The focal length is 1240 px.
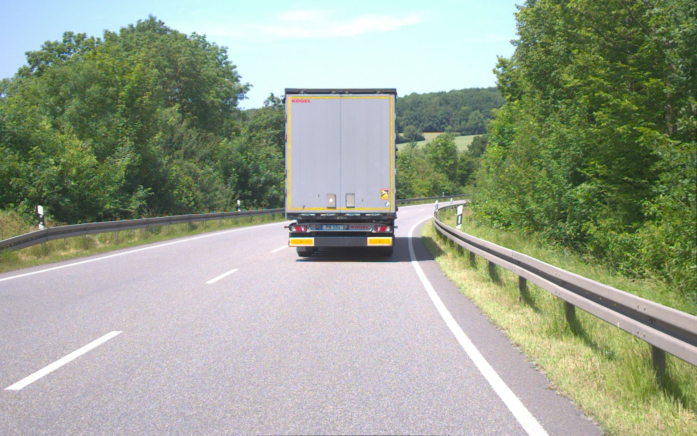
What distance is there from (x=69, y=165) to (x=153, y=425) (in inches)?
1337

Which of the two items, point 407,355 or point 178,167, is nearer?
point 407,355

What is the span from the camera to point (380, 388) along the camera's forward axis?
9877 mm

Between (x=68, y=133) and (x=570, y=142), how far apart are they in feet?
79.4

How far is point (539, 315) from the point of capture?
51.3 ft

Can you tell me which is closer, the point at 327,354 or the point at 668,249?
the point at 327,354

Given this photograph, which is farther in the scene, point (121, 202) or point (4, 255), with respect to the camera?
point (121, 202)

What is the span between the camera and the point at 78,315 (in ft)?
51.6

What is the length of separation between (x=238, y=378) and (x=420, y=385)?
1.60 metres

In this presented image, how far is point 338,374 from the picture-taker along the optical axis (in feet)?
34.7

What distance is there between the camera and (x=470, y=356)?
38.4ft

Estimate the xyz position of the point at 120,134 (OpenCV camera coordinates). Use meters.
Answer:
(-9.78, -3.41, 53.99)

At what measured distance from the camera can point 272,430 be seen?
8.11m

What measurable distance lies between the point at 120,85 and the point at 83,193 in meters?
12.3

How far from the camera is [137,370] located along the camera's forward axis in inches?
424

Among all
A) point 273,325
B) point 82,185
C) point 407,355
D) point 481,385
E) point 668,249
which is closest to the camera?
point 481,385

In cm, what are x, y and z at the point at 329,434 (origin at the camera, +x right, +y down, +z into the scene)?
(-11, 141, 799)

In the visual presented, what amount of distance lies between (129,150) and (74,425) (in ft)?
153

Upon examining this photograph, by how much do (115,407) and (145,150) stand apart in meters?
48.4

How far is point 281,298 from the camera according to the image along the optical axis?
18.3 m

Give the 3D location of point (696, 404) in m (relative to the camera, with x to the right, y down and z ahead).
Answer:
(2.54, 1.38, 9.02)

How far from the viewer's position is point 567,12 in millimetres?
29557

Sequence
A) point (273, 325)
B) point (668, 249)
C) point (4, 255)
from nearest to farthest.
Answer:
point (273, 325) → point (668, 249) → point (4, 255)
